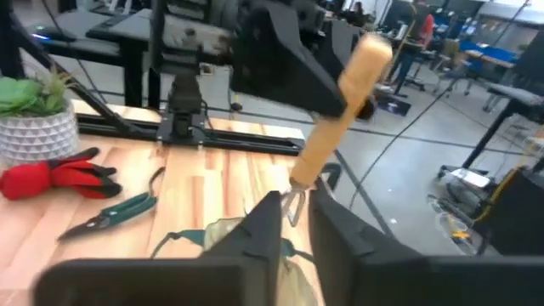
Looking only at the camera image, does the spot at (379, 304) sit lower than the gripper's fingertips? yes
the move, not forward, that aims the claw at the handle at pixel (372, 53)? 38 mm right / 55 mm up
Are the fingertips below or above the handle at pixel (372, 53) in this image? below
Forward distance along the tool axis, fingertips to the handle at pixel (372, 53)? 43 mm
